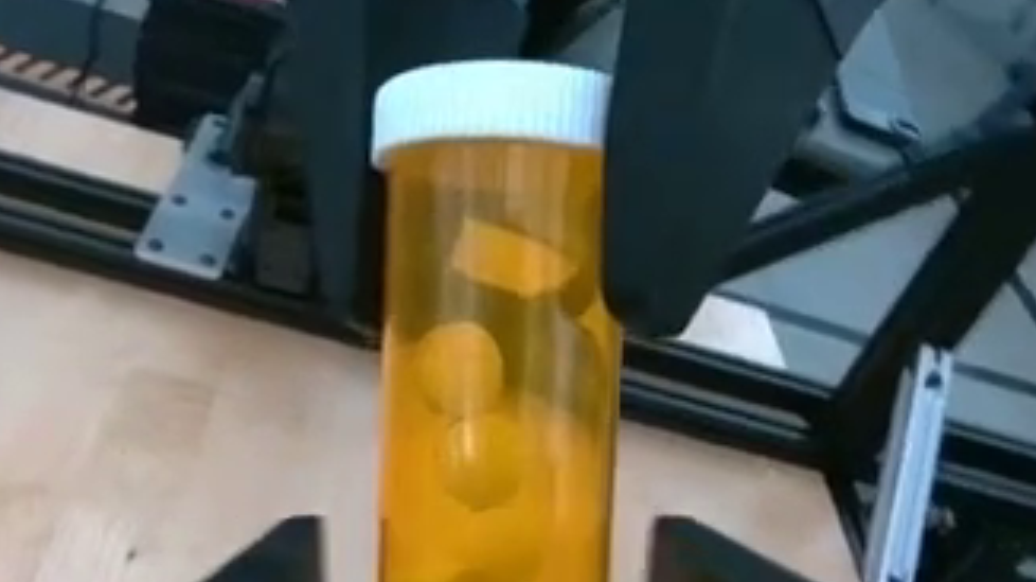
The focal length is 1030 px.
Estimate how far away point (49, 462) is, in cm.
47.9
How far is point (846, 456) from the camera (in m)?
0.635
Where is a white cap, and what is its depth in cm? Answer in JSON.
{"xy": [535, 103], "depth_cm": 8.9}
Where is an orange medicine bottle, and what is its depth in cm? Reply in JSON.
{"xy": [487, 144], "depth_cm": 8.9}
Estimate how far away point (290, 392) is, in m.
0.562
